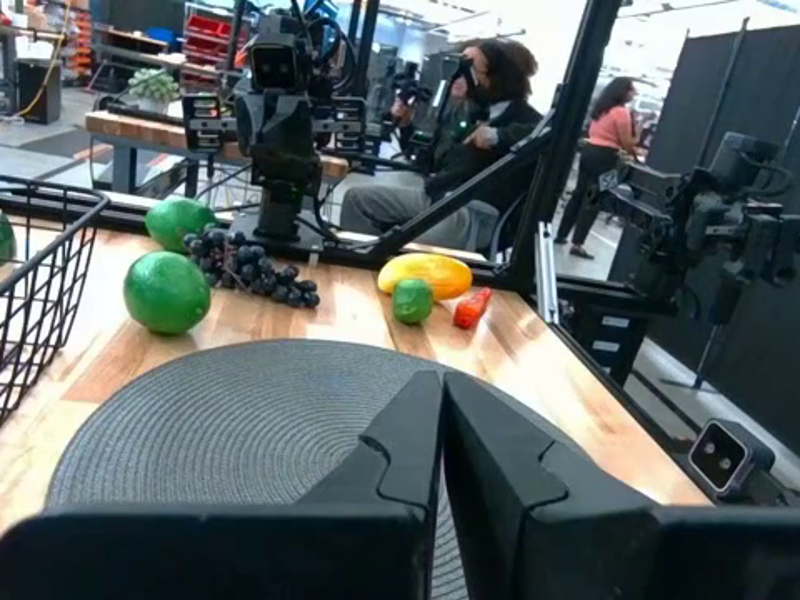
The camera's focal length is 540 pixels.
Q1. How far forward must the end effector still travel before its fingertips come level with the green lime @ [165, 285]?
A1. 13.5 in.

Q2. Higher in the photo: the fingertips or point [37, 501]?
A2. The fingertips.

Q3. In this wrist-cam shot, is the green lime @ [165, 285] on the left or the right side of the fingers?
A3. Left.

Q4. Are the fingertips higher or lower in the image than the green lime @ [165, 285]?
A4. Lower.

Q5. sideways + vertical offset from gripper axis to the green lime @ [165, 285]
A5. Left 8.4 in; down 3.4 in.

